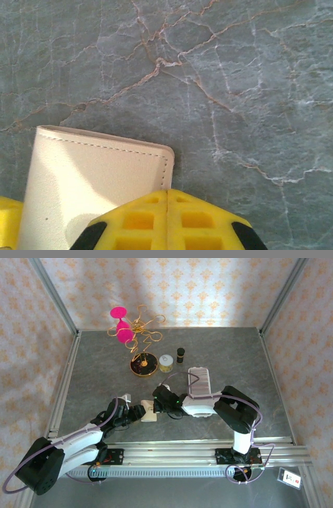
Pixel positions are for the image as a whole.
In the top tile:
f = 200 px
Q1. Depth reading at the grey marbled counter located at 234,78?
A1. 89 mm

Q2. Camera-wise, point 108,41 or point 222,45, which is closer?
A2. point 222,45

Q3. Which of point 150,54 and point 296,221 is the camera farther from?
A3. point 150,54

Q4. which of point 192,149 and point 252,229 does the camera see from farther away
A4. point 192,149

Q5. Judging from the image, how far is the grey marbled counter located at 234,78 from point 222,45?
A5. 17 mm

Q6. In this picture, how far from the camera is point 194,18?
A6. 97 mm

